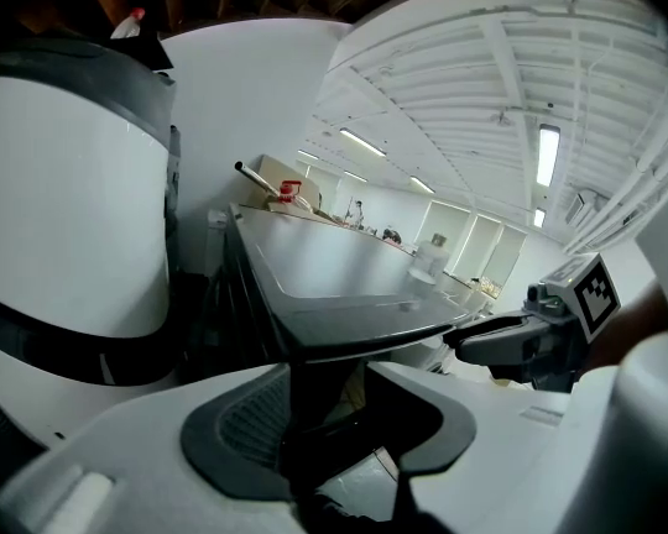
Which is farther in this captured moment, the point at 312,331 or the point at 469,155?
the point at 469,155

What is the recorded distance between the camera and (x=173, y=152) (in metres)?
0.63

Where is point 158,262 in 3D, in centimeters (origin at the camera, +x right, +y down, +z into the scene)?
(-28.8, -0.9, 23.9)

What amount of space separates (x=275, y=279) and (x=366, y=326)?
89 mm

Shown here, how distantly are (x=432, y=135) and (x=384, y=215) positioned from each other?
3725 mm

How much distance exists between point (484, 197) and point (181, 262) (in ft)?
20.15

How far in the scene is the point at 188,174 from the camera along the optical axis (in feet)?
3.28

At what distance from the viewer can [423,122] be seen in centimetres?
239.1

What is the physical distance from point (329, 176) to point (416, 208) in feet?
10.45

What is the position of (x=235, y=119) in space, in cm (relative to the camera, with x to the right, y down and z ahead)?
(-66.7, -102.6, 100.2)

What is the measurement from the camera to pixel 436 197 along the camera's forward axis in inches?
227.38

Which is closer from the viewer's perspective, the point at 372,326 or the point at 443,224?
the point at 372,326

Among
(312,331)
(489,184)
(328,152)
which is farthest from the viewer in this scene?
(328,152)

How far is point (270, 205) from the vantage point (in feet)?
2.50

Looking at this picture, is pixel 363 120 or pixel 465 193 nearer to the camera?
pixel 363 120

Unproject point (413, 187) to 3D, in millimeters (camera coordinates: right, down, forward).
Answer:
(2679, -2692, 5773)

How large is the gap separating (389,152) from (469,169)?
193.1 cm

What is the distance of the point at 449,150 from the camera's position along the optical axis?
2856 millimetres

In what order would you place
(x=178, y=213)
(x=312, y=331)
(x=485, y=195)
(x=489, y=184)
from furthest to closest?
1. (x=485, y=195)
2. (x=489, y=184)
3. (x=178, y=213)
4. (x=312, y=331)

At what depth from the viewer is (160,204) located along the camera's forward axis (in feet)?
0.78

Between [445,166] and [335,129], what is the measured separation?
2600mm

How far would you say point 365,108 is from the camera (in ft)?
8.22

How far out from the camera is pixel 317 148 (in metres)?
5.32
